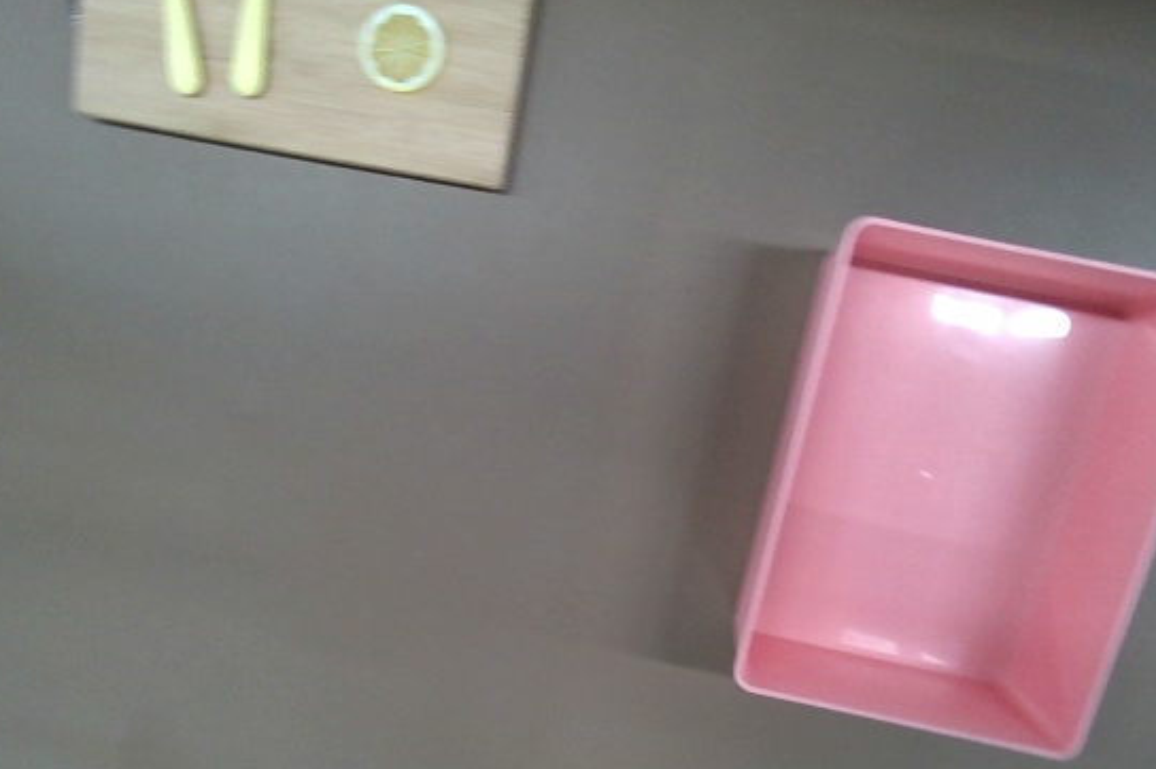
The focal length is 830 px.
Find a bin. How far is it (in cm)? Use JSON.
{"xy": [967, 502], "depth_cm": 62.9}
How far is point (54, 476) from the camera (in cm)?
69.7
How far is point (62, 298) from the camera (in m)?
0.665
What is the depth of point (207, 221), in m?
0.641
